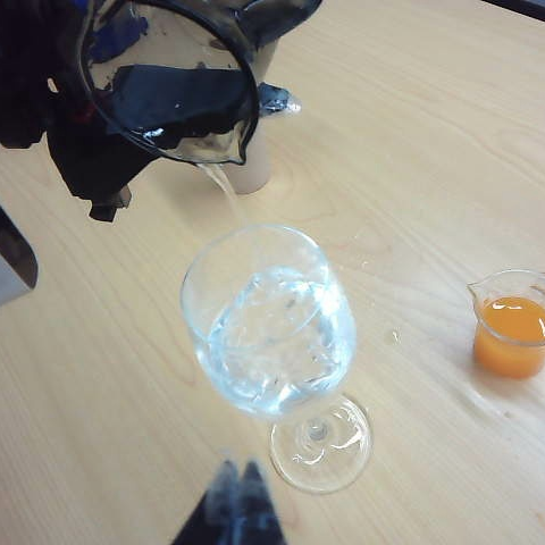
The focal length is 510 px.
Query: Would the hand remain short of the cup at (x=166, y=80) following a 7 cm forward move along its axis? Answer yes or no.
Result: Yes
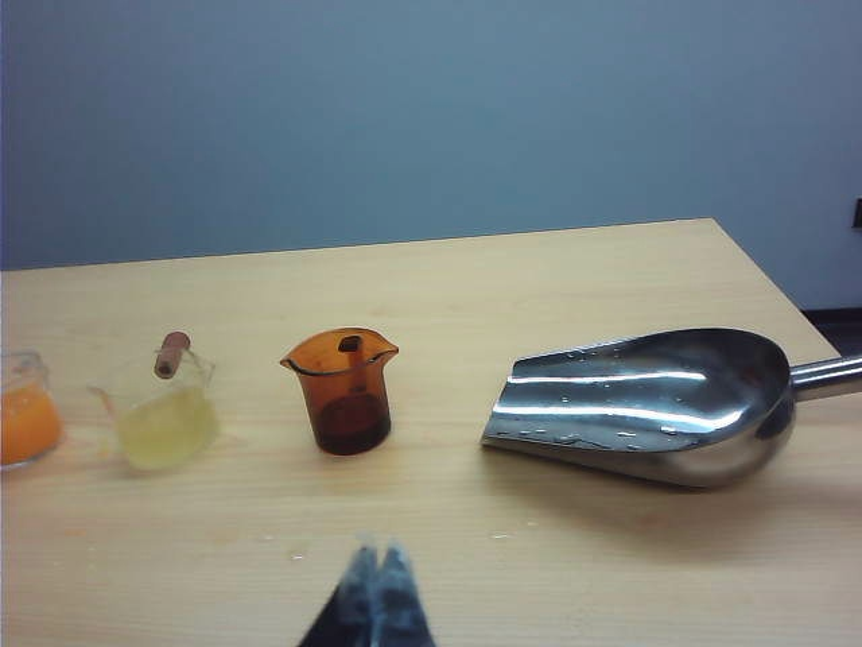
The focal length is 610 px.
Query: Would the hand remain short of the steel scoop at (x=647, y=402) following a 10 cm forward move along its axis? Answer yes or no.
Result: Yes
